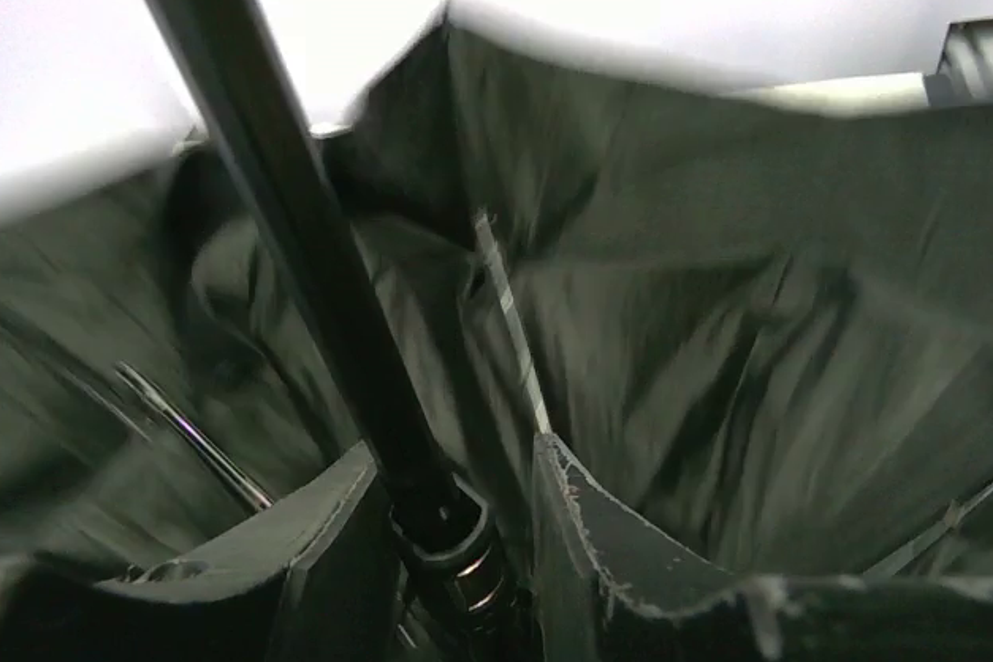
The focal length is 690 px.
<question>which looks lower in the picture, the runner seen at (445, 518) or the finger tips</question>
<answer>the runner seen at (445, 518)</answer>
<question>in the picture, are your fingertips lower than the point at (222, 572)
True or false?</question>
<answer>false</answer>
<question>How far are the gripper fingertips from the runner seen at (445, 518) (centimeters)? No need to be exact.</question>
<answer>4</answer>
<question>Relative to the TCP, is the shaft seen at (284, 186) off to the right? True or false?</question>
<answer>false</answer>
